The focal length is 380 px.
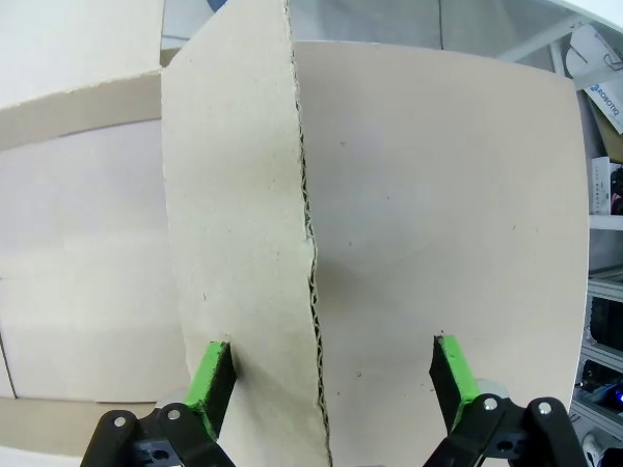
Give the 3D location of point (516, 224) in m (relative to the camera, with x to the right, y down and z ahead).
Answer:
(0.207, -0.010, 0.343)

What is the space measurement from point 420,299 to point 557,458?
10.45 inches

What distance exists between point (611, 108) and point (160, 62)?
5.622ft

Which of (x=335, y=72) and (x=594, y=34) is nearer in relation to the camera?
(x=335, y=72)

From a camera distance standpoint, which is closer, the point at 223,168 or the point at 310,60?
the point at 223,168

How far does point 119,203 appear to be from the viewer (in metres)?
0.287

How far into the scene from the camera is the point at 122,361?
0.290 metres

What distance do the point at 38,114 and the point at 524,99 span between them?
446 mm

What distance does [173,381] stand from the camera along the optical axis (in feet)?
0.976

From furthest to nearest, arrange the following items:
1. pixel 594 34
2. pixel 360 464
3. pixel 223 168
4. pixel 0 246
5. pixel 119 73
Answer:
pixel 594 34 → pixel 360 464 → pixel 0 246 → pixel 119 73 → pixel 223 168

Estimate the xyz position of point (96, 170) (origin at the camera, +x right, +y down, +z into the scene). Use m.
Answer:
(-0.183, -0.054, 0.282)

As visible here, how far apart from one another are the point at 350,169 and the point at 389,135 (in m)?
0.048

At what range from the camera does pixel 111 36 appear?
19.3 cm

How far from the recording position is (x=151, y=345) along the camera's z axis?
29.4 centimetres

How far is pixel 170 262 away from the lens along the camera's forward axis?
0.295 m

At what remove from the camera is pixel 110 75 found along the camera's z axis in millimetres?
193

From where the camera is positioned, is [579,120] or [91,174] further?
[579,120]

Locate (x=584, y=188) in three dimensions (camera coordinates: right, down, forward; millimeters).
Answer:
(318, -55, 358)

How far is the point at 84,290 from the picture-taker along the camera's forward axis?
0.932 feet

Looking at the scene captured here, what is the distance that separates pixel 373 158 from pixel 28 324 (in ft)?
1.162

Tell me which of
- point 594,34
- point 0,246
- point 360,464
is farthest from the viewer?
point 594,34

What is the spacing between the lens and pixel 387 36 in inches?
42.35

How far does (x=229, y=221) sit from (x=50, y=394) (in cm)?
31.1
